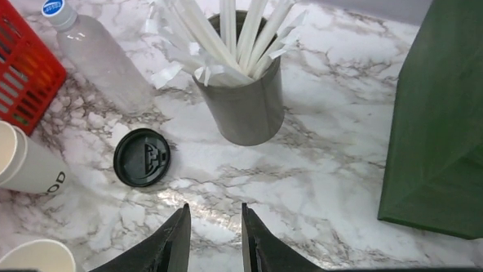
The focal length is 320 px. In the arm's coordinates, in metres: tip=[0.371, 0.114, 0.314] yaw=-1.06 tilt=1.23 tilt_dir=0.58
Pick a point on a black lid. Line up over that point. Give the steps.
Black lid: pixel (141, 157)
Spot straight below the gripper: (265, 264)
Error right in the picture ≈ -0.184 m
Error up in the picture ≈ 0.163 m
Picture right, in the arm's axes = (cos(yaw), sin(yaw)) = (cos(-1.06), sin(-1.06)) = (0.489, -0.872)
Picture up, in the arm's axes = (-sin(yaw), cos(yaw)) = (0.872, 0.489)
Move = error right × picture right + error up × picture up = -0.184 × (0.489, -0.872) + 0.163 × (0.872, 0.489) = (0.052, 0.240) m
Goal = tip + move = (0.371, 0.114) + (0.052, 0.240) = (0.423, 0.354) m
Length of the move = √(0.052² + 0.240²) = 0.246 m
Already lined up (within 0.02 m)? 0.246 ≥ 0.02, so no
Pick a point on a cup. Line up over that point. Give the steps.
Cup: pixel (3, 158)
Spot straight below the gripper: (265, 264)
Error right in the picture ≈ -0.346 m
Error up in the picture ≈ 0.139 m
Picture right, in the arm's axes = (cos(yaw), sin(yaw)) = (cos(-1.06), sin(-1.06)) = (0.489, -0.872)
Picture up, in the arm's axes = (-sin(yaw), cos(yaw)) = (0.872, 0.489)
Move = error right × picture right + error up × picture up = -0.346 × (0.489, -0.872) + 0.139 × (0.872, 0.489) = (-0.048, 0.370) m
Goal = tip + move = (0.371, 0.114) + (-0.048, 0.370) = (0.323, 0.484) m
Length of the move = √((-0.048)² + 0.370²) = 0.373 m
Already lined up (within 0.02 m)? 0.373 ≥ 0.02, so no
